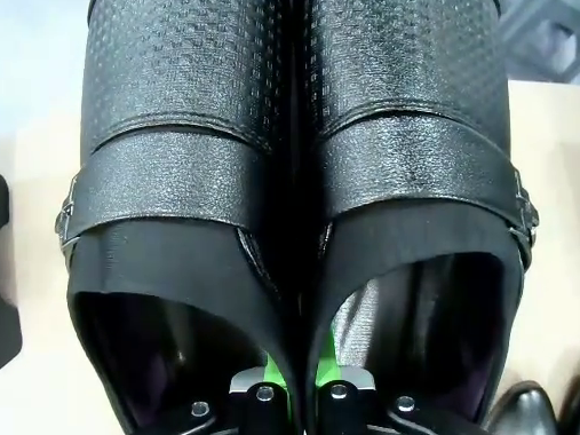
- depth from camera for point (x=136, y=166)
[cm]
- 9.7 cm
- I need to know: is point (x=310, y=352) over 5.1 cm from the camera? (Y/N)
- Y
- What's the camera depth reading for point (x=381, y=434)? [cm]
- 9.0 cm
- Am I right that point (x=55, y=184) is closer to the camera than point (x=104, y=52), or not? (Y/N)
- N
